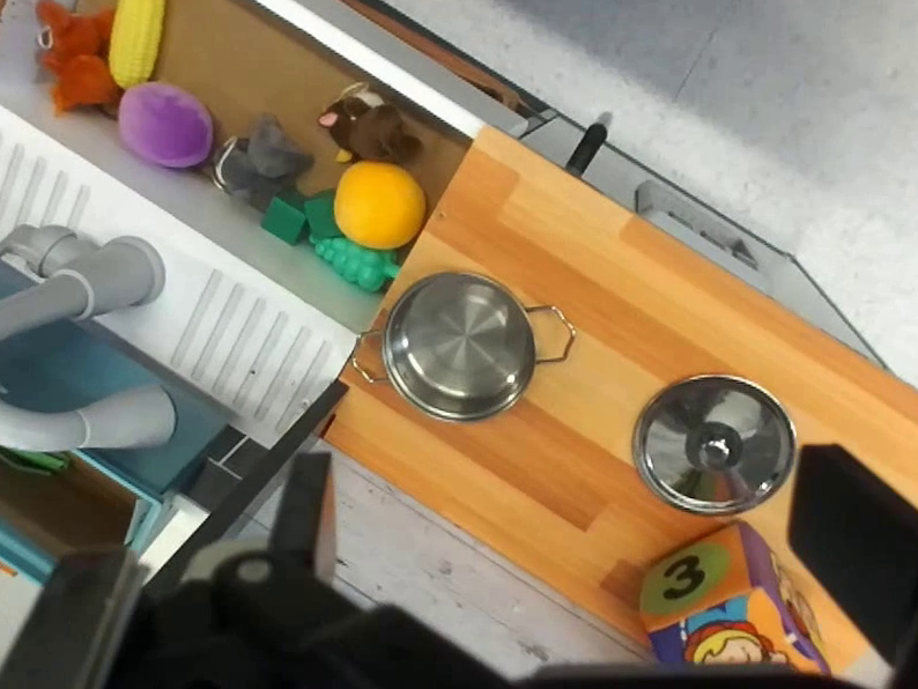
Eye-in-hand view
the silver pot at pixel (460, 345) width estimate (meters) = 0.103
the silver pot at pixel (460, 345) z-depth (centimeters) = 56.3
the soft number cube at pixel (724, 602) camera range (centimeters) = 49.6
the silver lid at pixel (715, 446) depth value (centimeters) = 54.3
